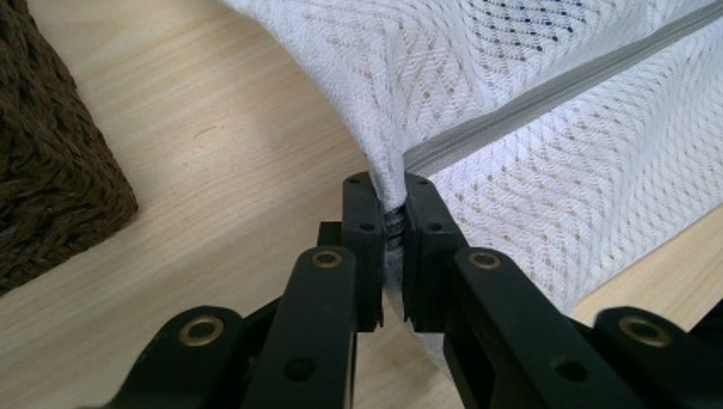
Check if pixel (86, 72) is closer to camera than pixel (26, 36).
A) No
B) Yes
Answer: A)
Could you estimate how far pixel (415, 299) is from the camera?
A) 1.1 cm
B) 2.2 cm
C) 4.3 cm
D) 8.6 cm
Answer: D)
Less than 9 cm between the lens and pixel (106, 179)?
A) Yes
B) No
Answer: B)
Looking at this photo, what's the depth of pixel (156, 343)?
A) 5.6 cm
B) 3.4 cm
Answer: A)
